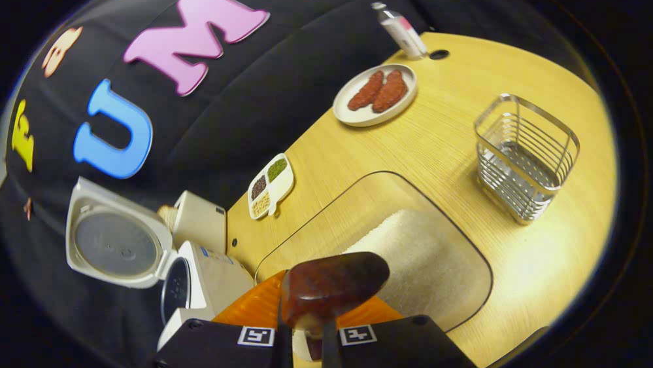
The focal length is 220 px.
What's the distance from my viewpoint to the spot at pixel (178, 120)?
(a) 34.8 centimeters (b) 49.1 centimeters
b
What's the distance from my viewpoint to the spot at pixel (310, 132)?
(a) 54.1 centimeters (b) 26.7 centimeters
a
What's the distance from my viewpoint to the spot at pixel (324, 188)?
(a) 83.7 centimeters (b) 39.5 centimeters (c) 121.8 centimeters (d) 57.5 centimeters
b
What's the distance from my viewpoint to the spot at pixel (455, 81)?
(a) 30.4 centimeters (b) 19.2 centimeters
a
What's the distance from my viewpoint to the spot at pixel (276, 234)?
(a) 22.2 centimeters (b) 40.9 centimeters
b
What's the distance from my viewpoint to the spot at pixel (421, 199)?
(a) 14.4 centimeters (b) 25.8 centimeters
b
